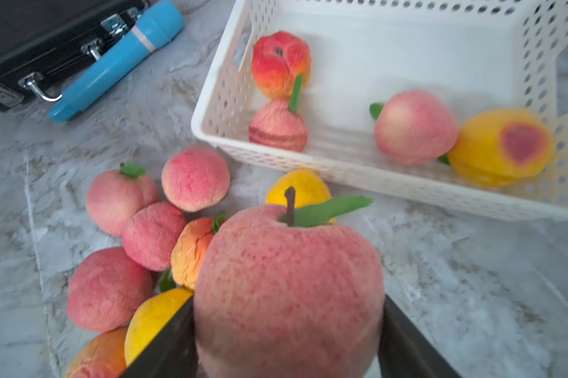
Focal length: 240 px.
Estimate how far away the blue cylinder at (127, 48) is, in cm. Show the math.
True size ≈ 23.0 cm
Endpoints: (48, 112), (177, 9)
Apparent size = sqrt((177 - 48)^2 + (112 - 9)^2) = 165 px
Depth = focal length * true size / apparent size = 240 * 23.0 / 165 = 33.5 cm
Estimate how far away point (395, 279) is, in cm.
24.3
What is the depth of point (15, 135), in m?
0.370
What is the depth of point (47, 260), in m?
0.302
